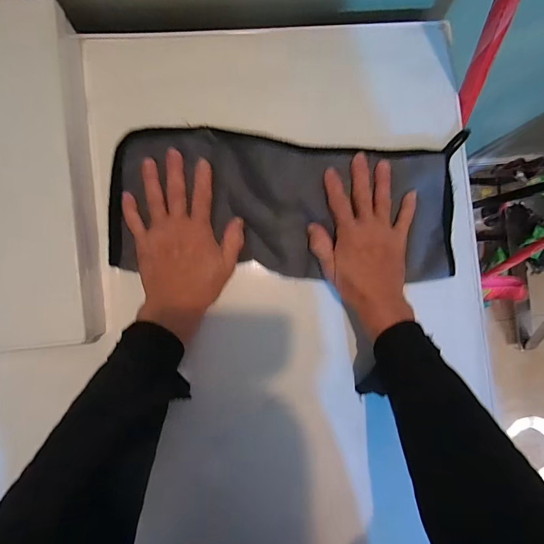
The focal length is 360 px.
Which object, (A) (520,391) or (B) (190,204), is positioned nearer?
(B) (190,204)

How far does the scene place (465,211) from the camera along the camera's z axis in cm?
40.6

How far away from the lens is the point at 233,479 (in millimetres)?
369

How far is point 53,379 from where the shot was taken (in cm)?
37.1

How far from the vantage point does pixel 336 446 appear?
388mm

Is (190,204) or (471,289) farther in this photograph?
(471,289)

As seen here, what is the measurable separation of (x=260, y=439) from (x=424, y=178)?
1.071 feet

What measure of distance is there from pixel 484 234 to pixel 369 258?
1.042 metres

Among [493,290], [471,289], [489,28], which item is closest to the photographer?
[489,28]

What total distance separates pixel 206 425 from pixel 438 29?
1.647ft

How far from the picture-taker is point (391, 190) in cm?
38.8

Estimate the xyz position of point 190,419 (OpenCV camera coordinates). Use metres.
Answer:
(-0.081, 0.147, 0.363)

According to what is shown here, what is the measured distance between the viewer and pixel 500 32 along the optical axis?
33.6 centimetres

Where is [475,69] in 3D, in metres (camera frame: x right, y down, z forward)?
(0.209, -0.207, 0.374)

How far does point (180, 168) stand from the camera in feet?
1.206

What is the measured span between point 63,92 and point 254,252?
22.2cm

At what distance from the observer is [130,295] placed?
0.422 metres

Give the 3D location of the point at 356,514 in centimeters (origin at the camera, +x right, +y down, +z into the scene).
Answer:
(8.9, 25.7, 38.7)

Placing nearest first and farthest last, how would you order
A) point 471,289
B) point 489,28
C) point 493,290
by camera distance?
point 489,28, point 471,289, point 493,290

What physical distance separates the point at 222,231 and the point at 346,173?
14.4 cm

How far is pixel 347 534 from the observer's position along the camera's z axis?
38.3cm

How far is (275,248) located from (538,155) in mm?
1162

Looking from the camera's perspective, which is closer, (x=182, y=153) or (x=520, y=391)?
(x=182, y=153)
